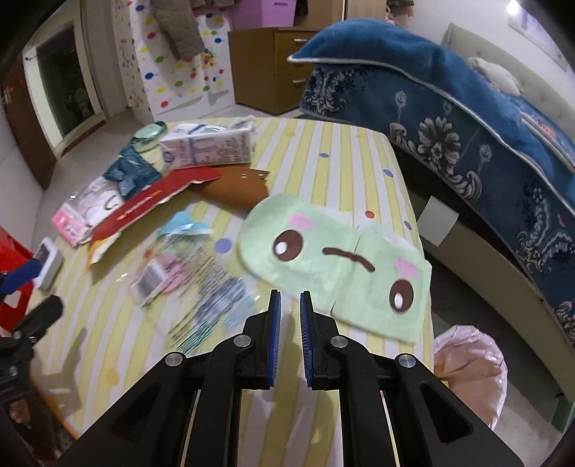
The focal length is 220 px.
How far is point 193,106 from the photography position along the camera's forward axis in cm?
115.9

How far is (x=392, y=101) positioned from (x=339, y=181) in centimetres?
27.1

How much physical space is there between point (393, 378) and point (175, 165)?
0.269 m

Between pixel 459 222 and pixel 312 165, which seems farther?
pixel 459 222

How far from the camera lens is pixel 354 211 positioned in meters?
0.200

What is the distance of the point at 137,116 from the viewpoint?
4.299ft

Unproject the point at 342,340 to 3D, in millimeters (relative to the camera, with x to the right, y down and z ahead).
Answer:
(19, 36, 76)

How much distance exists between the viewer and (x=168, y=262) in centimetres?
16.5

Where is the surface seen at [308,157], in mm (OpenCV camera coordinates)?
(22, -103, 250)

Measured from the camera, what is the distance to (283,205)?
0.182 meters

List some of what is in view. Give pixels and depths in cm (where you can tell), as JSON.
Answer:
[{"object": "green face cloth", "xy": [338, 262], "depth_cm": 16.3}, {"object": "pink-lined trash bin", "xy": [471, 363]}, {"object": "clear wrapper", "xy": [194, 284]}]

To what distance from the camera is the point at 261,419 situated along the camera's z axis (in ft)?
0.342

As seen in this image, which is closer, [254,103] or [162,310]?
[162,310]

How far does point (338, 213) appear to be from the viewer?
19.8 centimetres

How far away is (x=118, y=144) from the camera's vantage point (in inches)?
47.09

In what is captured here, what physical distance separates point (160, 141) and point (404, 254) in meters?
0.271

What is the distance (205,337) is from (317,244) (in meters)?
0.108

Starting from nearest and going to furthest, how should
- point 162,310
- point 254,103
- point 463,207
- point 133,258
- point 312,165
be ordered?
point 162,310, point 133,258, point 312,165, point 463,207, point 254,103
